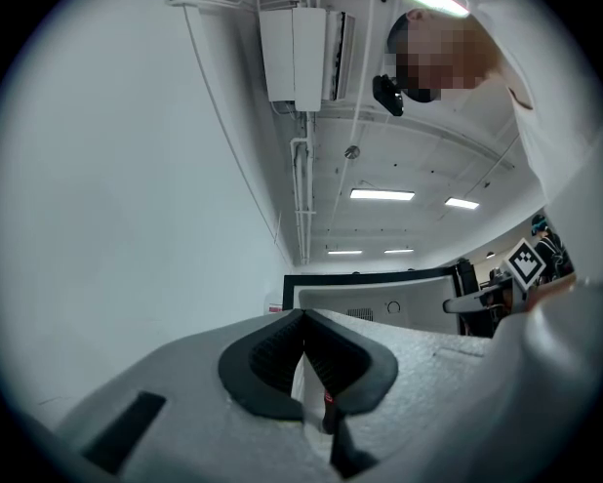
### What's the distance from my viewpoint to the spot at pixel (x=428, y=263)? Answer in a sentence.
In camera coordinates, the spot at pixel (x=428, y=263) has a depth of 4862mm.

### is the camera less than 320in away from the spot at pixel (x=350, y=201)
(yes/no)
Yes.

